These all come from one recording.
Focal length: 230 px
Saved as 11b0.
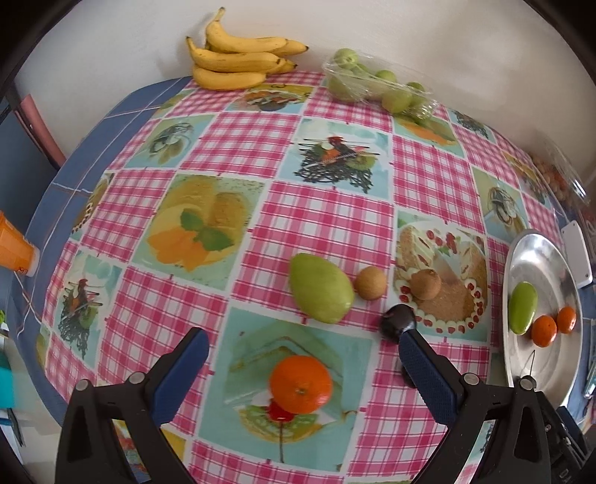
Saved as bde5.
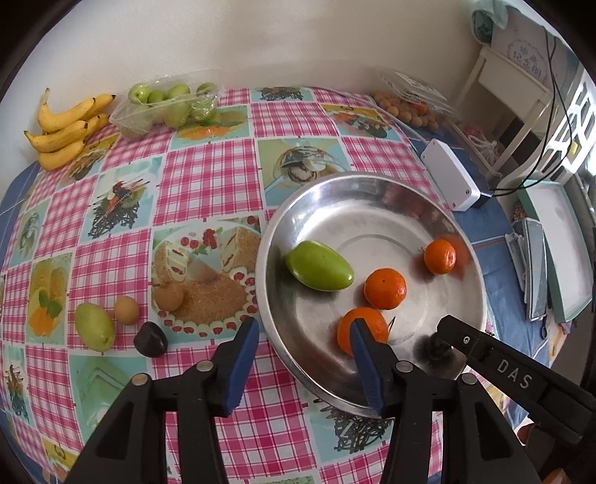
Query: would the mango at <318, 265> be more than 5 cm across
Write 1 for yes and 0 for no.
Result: 0
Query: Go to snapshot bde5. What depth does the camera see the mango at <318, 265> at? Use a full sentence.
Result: The mango at <318, 265> is at a depth of 17.5 cm.
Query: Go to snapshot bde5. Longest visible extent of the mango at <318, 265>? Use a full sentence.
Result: Measured end to end, the mango at <318, 265> is approximately 5.5 cm.
